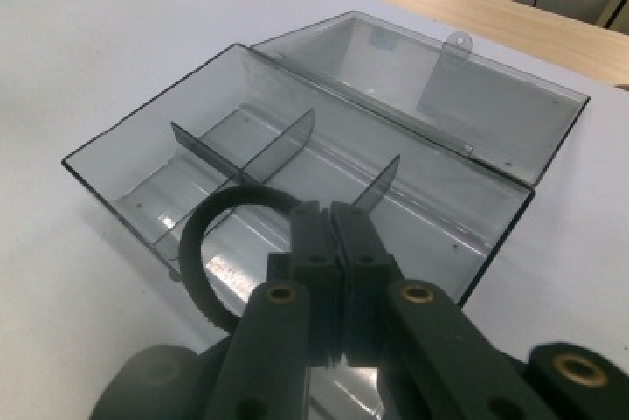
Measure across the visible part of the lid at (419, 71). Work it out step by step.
Physical size ≈ 19.4 cm
Edges: (321, 23), (560, 142)
Size in the image = √((560 − 321)² + (142 − 23)²) = 267 px
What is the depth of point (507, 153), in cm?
22.0
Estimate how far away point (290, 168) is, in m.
0.23
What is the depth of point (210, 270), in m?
0.19
